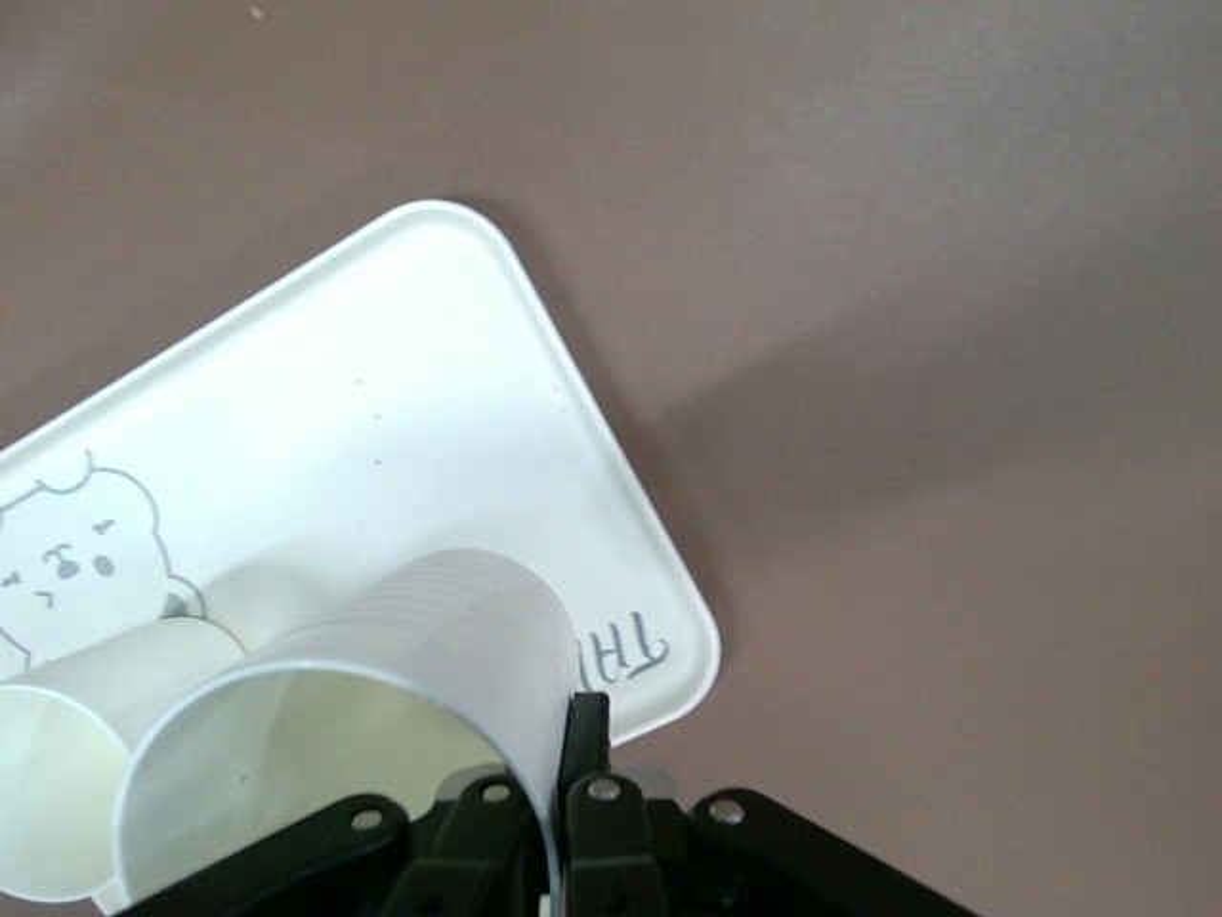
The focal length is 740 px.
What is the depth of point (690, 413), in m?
0.284
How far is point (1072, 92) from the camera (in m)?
0.252
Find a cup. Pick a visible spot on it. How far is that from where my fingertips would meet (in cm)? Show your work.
Where the fingertips would meet: pixel (566, 730), depth ≈ 16.4 cm
Cup: pixel (443, 673), depth ≈ 11.3 cm
Forward = object depth - fingertip depth = 11.3 - 16.4 = -5.1 cm
Right of the fingertips ≈ -1.5 cm
Down from the fingertips ≈ -2.7 cm
Distance = √(forward² + right² + down²) = √((-5.1)² + (-1.5)² + (-2.7)²) = 6.0 cm
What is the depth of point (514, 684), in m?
0.127
